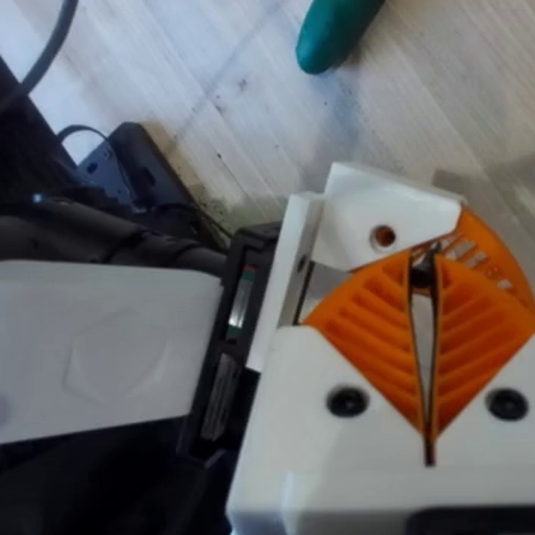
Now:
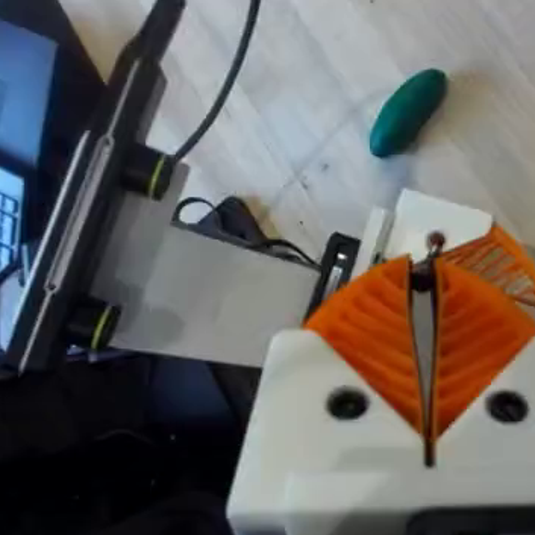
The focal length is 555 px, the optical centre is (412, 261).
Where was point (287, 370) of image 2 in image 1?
on the gripper
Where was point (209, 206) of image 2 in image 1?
[99, 136]
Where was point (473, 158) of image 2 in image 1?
[430, 73]
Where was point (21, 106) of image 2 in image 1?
out of view
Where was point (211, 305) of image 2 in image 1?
[53, 367]
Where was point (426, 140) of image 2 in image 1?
[369, 46]
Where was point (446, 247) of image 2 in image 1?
[395, 246]
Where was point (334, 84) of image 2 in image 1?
out of view
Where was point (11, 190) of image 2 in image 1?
out of view
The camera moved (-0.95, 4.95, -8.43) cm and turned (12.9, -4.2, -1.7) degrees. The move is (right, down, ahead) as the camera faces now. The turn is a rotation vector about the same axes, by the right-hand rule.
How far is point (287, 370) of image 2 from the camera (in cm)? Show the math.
In image 1: it moves with the camera, so can't triangulate
Depth ≈ 12.5 cm
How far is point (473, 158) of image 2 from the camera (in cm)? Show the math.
In image 1: (430, 73)
Lens distortion: small
Without the rotation = (430, 73) rotated by (-12.9, 4.2, 1.7) degrees = (473, 205)
Shift in y = 205 − 158 = 47 px
Pixels from centre = 205 − 261 = -56 px
Depth = (focal length × move down − pixels from centre × move ahead) / shift = (555 × 4.95 − (-56) × (-8.43)) / 47 = (2747.25 − 472.08) / 47 = 2275.17 / 47 = 48.4 cm
